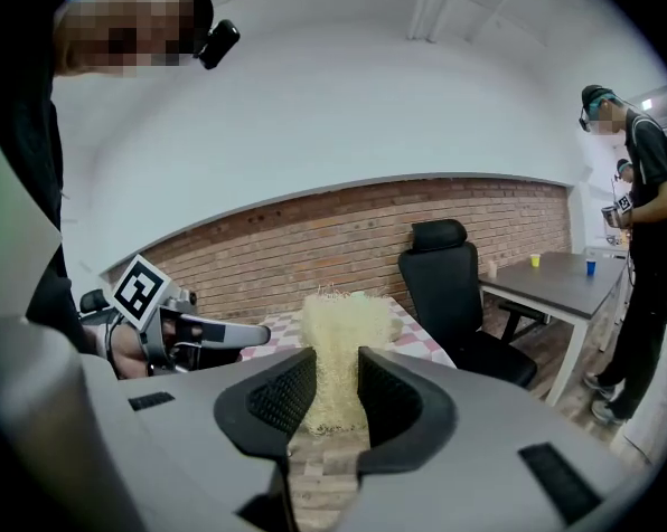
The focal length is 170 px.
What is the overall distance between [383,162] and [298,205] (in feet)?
1.87

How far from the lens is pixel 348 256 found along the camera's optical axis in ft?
3.40

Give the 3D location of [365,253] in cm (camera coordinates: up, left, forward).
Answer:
(7.9, -19.7, 103.1)

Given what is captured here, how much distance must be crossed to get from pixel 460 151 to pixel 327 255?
1.11 meters

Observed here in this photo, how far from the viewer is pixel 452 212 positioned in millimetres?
989

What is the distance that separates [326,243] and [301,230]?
0.17 metres

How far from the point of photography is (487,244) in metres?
0.99

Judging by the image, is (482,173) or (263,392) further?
(482,173)

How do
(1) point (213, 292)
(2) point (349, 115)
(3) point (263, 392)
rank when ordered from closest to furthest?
(3) point (263, 392)
(2) point (349, 115)
(1) point (213, 292)

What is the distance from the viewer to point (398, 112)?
810mm

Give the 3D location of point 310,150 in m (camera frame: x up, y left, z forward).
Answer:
(0.660, 0.132, 0.854)

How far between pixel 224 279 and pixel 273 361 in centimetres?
124.4

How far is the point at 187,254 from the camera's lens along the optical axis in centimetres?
108.7

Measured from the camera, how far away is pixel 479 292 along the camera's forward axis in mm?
830

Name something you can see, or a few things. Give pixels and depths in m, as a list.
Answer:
- scrubber (339, 324): 0.110 m

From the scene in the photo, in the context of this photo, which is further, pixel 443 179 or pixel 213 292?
pixel 213 292

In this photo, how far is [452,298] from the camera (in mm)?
839

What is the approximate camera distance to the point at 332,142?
0.85 m
